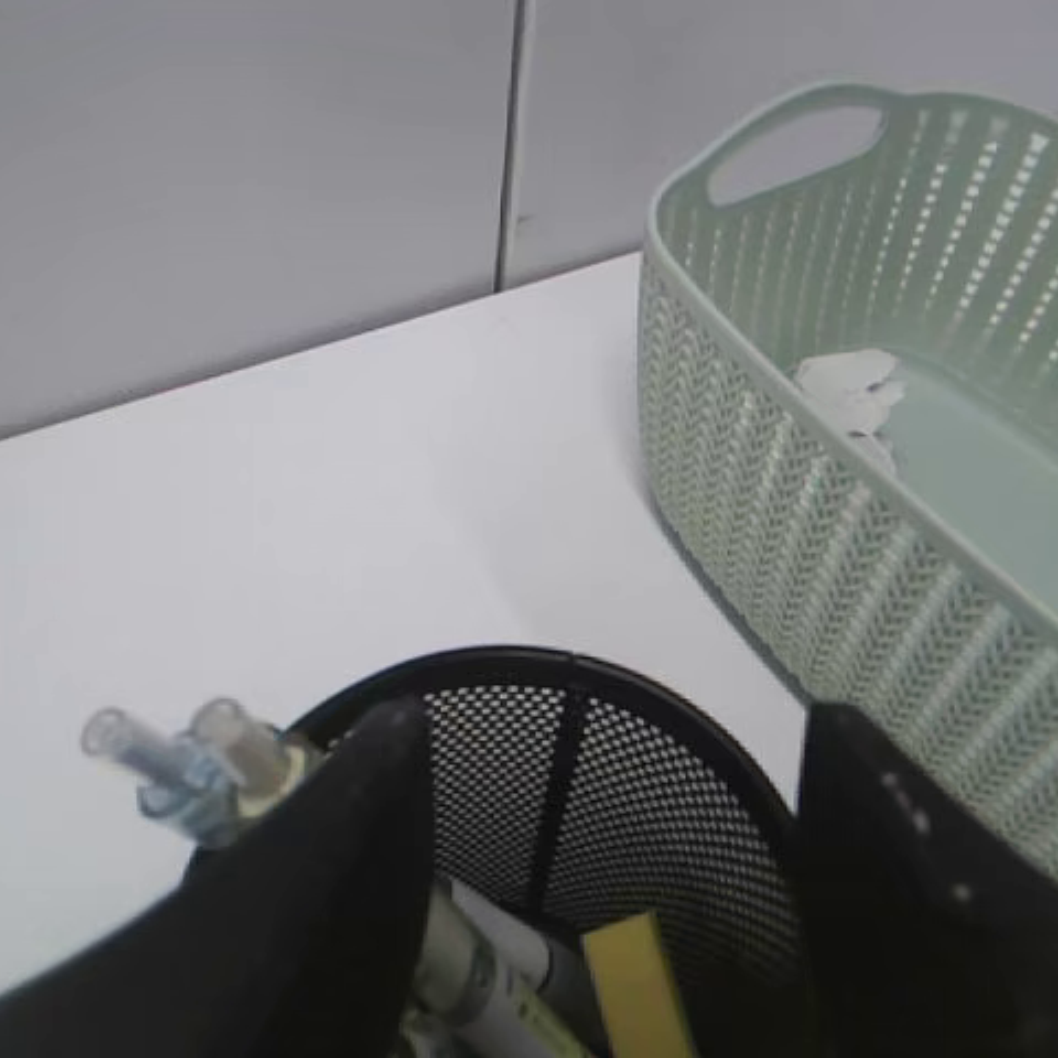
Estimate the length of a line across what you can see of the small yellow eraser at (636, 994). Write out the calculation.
Physical size ≈ 1.2 cm
Opposite edges: (600, 1005), (674, 983)
Apparent size = √((674 − 600)² + (1005 − 983)²) = 77 px
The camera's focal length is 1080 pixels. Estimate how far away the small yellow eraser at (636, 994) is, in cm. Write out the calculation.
Distance = focal length × physical size ÷ apparent size = 1080 × 1.2 ÷ 77 = 16.8 cm
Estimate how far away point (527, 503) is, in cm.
30.5
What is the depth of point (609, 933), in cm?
17.6
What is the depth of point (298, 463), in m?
0.302
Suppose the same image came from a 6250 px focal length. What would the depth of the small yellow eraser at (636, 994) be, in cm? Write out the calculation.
Distance = focal length × physical size ÷ apparent size = 6250 × 1.2 ÷ 77 = 97.4 cm
